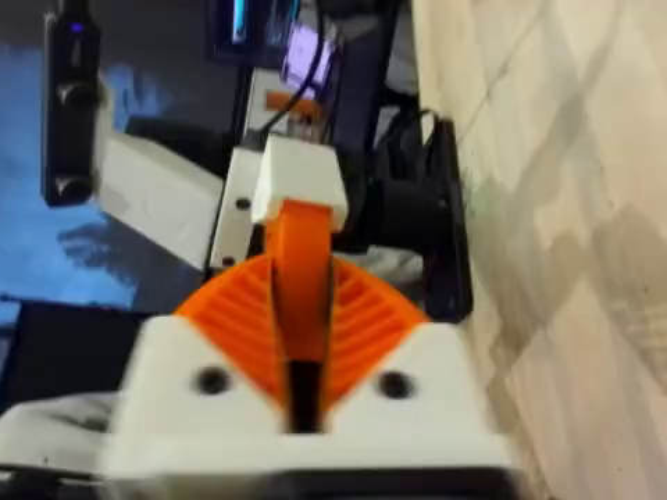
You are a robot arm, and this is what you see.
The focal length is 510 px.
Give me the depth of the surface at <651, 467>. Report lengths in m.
Roughly 0.221 m.

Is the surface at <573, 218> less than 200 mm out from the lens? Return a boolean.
False

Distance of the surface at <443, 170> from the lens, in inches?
Roughly 17.4 in.

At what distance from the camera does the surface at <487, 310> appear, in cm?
Roughly 36.8 cm.

